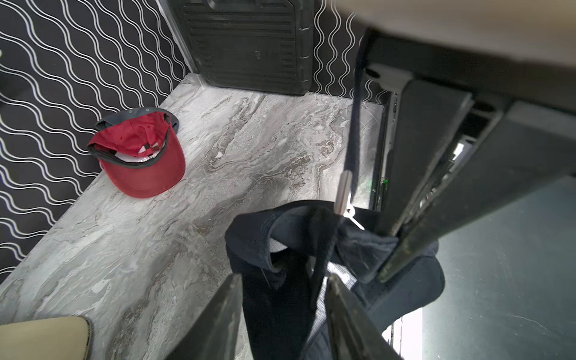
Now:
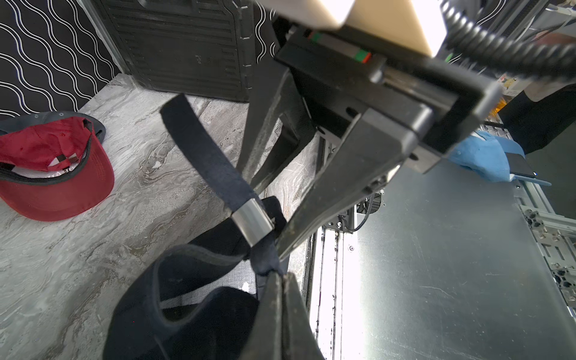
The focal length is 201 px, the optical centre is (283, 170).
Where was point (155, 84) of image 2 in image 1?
[218, 81]
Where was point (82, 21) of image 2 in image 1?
[163, 28]
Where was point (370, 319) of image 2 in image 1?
[436, 338]
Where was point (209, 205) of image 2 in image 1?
[263, 195]
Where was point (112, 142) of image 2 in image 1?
[184, 134]
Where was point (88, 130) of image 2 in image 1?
[167, 123]
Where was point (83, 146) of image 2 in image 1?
[163, 136]
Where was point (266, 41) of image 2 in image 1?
[325, 30]
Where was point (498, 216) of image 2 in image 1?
out of view
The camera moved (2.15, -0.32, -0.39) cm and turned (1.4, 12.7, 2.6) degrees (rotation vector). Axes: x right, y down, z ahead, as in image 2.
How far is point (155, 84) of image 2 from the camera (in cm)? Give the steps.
Same point in image 1: (218, 81)
Lens distortion: small, but non-square pixels can throw off triangulation
Depth: about 61.8 cm
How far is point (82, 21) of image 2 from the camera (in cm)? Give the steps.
Same point in image 1: (163, 28)
Lens distortion: small, but non-square pixels can throw off triangulation
Depth: about 57.8 cm
